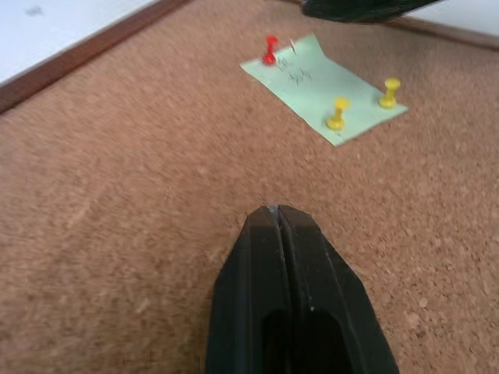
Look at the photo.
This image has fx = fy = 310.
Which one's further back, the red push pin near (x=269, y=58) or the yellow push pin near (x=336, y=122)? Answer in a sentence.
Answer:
In this photo, of the red push pin near (x=269, y=58) and the yellow push pin near (x=336, y=122), the more distant one is the red push pin.
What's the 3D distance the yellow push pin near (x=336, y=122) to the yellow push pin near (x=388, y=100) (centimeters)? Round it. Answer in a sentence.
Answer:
The Euclidean distance from the yellow push pin near (x=336, y=122) to the yellow push pin near (x=388, y=100) measures 3 centimeters.
